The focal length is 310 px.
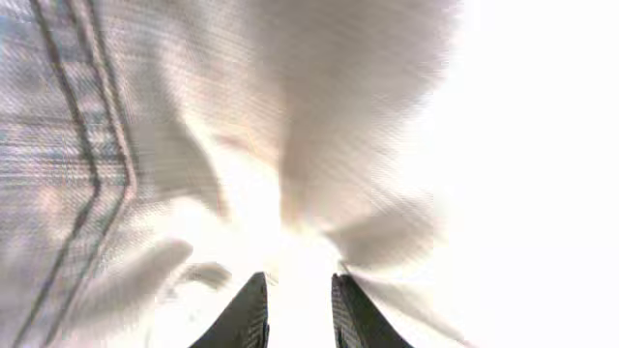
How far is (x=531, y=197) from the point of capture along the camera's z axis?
0.196 ft

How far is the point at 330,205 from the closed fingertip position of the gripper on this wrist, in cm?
2.6

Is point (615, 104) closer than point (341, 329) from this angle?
Yes

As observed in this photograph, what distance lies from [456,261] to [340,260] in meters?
0.037

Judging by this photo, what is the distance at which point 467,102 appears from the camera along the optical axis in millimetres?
63

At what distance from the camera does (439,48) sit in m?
0.064

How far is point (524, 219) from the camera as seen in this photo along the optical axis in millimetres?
61

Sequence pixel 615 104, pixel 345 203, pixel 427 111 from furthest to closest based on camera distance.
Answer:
pixel 345 203
pixel 427 111
pixel 615 104

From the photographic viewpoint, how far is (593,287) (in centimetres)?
5.7

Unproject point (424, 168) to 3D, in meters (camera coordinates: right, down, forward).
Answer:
(0.028, -0.001, 0.073)

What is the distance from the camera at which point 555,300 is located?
2.42 inches

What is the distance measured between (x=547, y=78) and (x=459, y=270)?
0.146 feet

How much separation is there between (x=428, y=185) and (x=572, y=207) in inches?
1.03

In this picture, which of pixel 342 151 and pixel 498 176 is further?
pixel 342 151

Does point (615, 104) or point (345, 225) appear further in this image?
point (345, 225)

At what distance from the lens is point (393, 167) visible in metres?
0.079

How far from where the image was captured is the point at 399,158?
3.03 inches

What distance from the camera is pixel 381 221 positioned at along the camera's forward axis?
86 mm

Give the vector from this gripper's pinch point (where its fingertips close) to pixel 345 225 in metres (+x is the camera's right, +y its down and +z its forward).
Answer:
(0.012, -0.019, 0.000)

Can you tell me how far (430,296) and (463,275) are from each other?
0.039 feet

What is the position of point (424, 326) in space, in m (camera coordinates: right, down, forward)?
(0.032, 0.042, 0.085)

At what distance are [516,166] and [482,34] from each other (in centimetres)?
2.6

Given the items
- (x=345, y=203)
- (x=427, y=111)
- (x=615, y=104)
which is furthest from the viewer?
(x=345, y=203)

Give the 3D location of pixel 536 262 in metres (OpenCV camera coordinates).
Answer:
(0.046, 0.018, 0.062)

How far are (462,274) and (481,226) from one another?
0.013 metres
